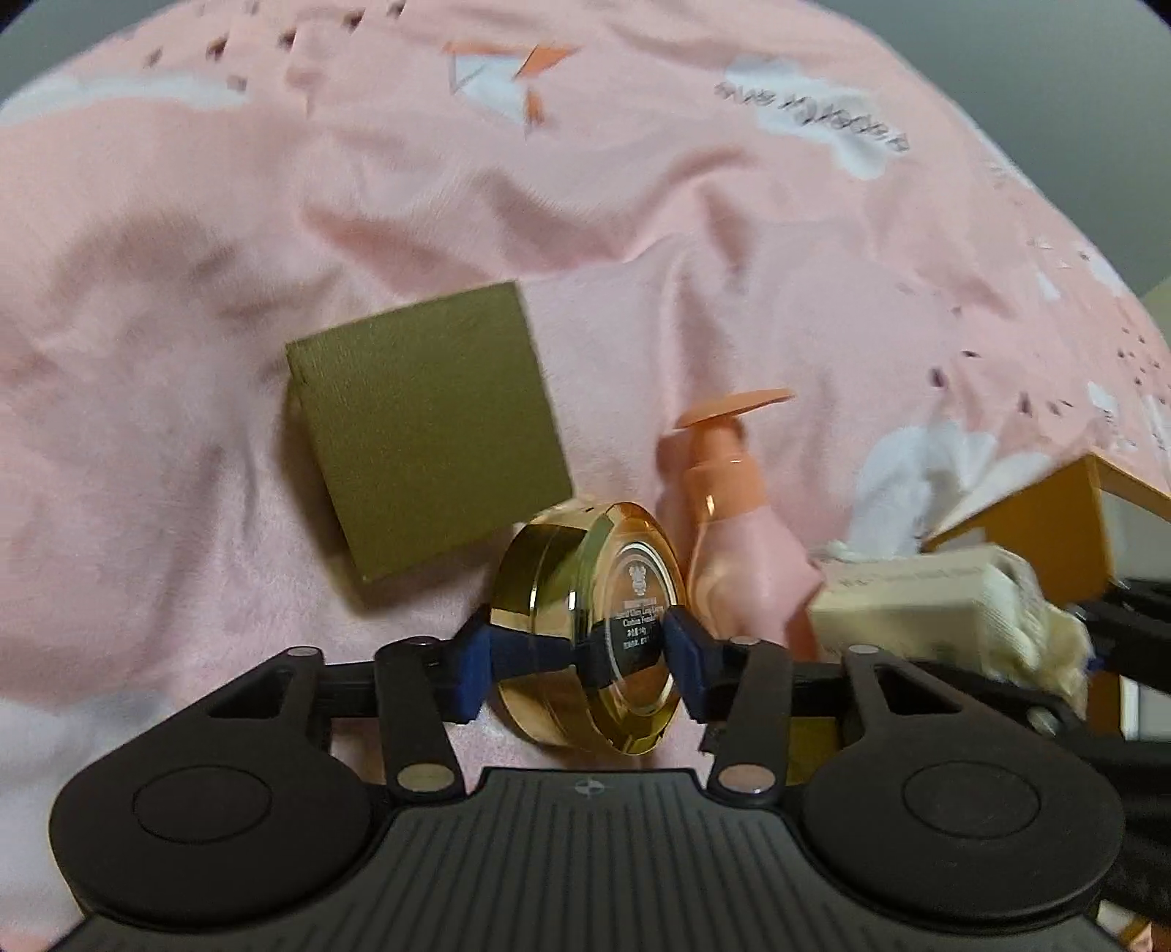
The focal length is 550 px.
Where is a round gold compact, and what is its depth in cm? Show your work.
Pixel: (591, 576)
Opposite edges: (578, 747), (595, 504)
Apparent size = √((595 − 578)² + (747 − 504)²) = 244 px
Physical size ≈ 6.2 cm
Distance from the camera = focal length × physical size / apparent size = 550 × 6.2 / 244 = 14.0 cm
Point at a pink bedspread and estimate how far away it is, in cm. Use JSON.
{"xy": [713, 196], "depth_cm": 23.9}
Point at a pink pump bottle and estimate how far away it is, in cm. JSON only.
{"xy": [754, 580], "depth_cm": 16.6}
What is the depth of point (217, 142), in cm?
10.6
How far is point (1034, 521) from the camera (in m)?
0.169
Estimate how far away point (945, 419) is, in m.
0.225
